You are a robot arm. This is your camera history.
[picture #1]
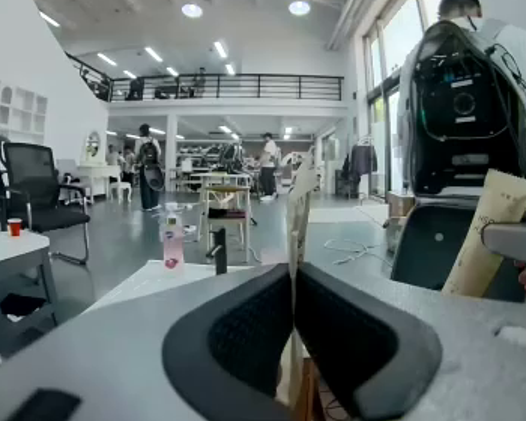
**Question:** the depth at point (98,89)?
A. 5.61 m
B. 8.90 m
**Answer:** A

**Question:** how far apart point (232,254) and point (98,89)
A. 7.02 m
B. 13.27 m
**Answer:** A

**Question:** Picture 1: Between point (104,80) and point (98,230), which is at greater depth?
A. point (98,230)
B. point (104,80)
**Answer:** B

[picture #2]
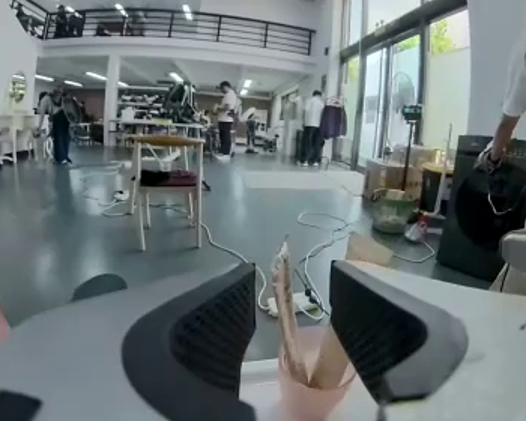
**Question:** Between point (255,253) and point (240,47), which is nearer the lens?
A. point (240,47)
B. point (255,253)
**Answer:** B

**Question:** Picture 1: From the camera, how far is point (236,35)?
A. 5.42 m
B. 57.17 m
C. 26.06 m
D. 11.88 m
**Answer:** A

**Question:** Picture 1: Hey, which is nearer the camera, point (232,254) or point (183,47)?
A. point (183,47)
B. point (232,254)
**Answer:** B

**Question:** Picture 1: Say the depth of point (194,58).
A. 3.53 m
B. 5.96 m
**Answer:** B

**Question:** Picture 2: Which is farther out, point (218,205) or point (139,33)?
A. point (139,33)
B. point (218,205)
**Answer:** A

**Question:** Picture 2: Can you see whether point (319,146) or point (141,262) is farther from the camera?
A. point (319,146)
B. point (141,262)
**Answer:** A

